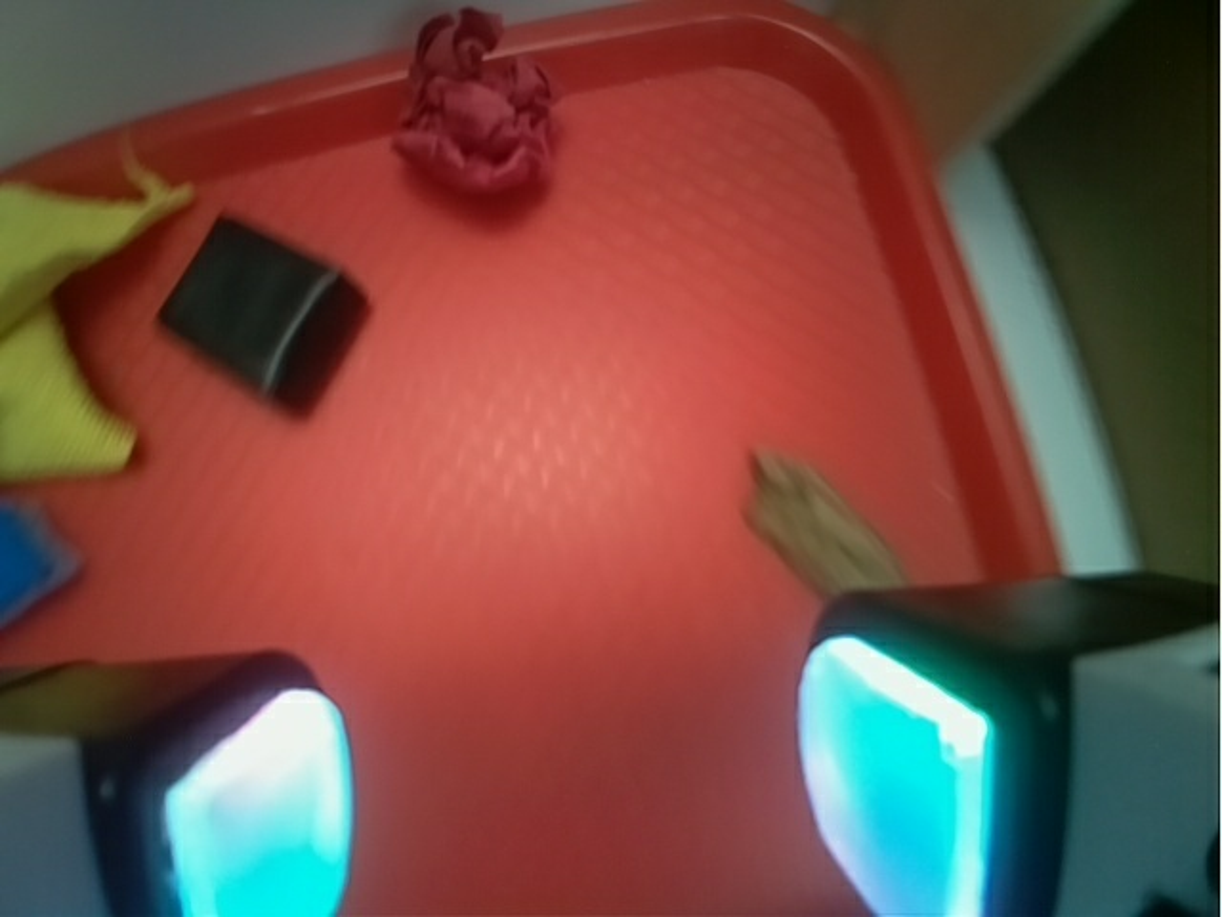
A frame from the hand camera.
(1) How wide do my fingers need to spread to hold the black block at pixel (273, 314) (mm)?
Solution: 47 millimetres.
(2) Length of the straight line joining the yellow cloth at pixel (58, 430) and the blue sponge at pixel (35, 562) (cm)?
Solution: 3.8 centimetres.
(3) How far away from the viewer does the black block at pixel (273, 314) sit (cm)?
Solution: 16.8 centimetres.
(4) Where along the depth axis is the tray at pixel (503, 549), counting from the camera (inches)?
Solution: 7.2 inches.
